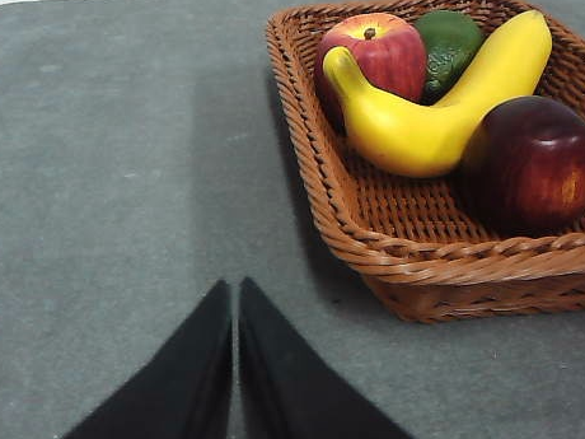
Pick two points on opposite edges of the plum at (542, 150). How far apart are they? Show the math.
Real span: about 6.6 cm
Endpoints: (498, 229), (568, 106)
Span in pixels = sqrt((568 - 498)^2 + (229 - 106)^2) = 142 px
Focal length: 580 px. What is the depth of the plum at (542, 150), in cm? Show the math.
Depth = focal length * real span / span in pixels = 580 * 6.6 / 142 = 27.0 cm
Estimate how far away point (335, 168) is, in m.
0.269
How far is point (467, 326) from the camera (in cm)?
25.7
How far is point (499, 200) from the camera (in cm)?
27.4
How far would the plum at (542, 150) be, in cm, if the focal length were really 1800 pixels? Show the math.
Depth = focal length * real span / span in pixels = 1800 * 6.6 / 142 = 83.7 cm
